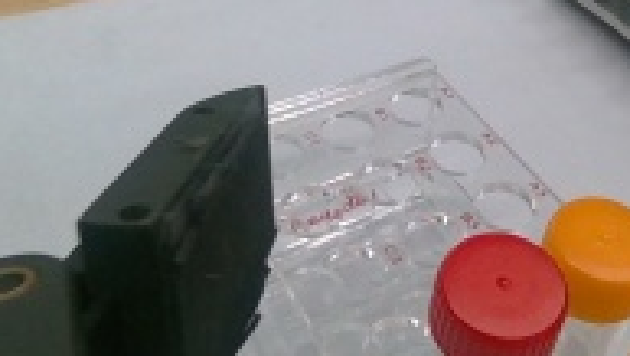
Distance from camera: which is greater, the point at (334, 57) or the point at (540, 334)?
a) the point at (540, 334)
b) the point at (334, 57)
b
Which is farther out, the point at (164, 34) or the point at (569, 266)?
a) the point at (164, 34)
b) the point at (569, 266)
a
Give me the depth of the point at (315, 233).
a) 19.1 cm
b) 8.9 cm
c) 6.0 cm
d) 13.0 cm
a
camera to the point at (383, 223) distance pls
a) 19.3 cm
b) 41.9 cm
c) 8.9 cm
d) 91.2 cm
a
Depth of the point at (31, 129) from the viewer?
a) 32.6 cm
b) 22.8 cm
a
